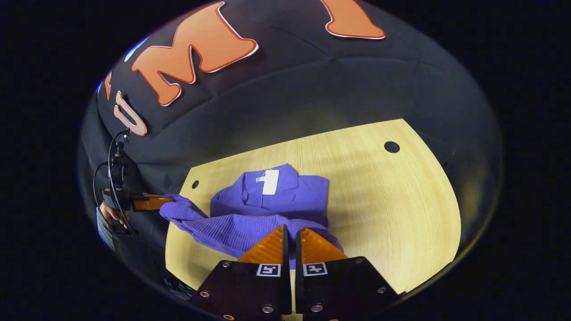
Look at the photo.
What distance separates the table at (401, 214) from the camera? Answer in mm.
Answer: The depth is 231 millimetres.
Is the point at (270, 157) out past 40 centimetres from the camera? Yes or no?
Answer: yes
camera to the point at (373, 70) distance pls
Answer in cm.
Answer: That's 23.7 centimetres.
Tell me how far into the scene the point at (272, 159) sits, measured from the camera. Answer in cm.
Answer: Somewhere near 51.8 centimetres.
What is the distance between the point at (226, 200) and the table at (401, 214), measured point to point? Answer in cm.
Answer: Looks like 50.8 centimetres.
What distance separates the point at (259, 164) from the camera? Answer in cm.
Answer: 52.4 centimetres, roughly.
